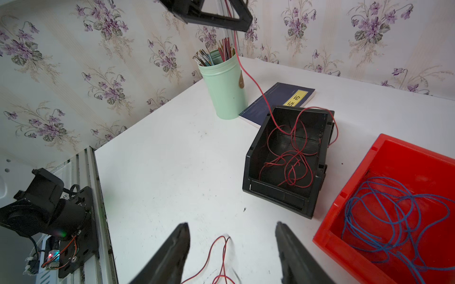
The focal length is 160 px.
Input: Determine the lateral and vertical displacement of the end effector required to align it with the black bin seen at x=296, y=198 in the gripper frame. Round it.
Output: 11 centimeters to the right, 10 centimeters down
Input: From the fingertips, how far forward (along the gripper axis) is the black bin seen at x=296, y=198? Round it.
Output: 13 centimeters
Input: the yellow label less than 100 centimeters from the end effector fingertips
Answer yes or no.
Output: yes
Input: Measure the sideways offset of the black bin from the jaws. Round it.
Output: 11 centimeters to the right
